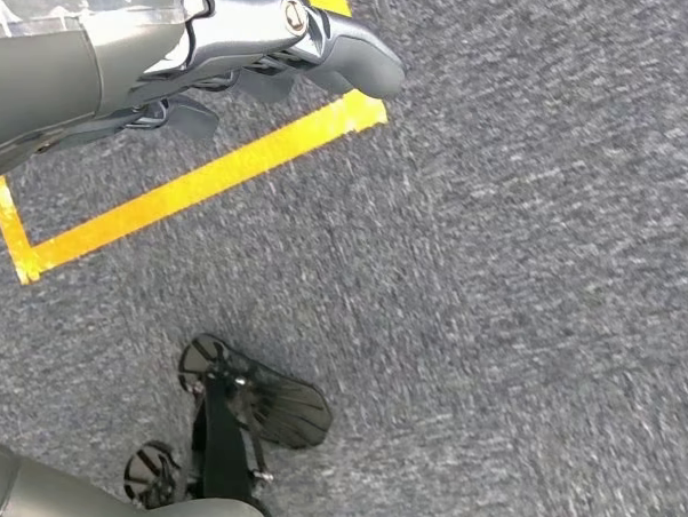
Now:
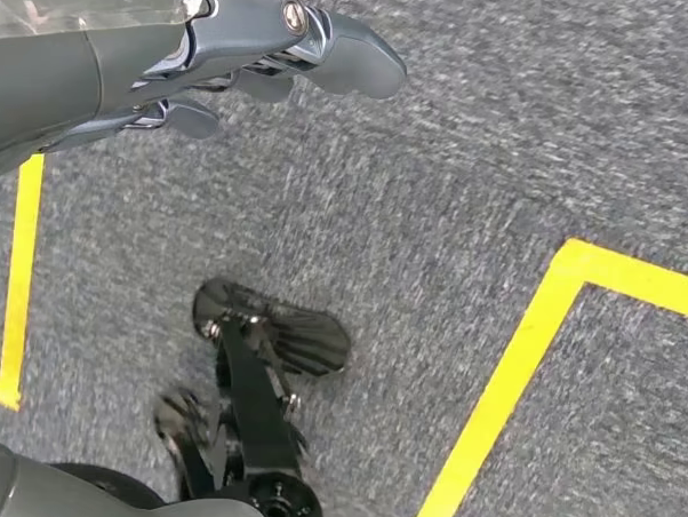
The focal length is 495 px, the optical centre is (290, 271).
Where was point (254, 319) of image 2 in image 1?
[239, 381]
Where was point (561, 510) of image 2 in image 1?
out of view
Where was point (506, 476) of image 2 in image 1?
out of view
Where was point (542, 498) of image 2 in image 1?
out of view
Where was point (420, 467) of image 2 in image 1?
out of view
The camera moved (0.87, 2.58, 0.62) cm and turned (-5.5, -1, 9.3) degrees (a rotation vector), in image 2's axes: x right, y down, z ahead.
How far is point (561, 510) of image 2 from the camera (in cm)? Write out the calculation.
Same point in image 1: out of view, so can't triangulate
Estimated depth ≈ 65.4 cm
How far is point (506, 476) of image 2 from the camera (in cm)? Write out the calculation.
Same point in image 1: out of view, so can't triangulate
Estimated depth ≈ 66.1 cm
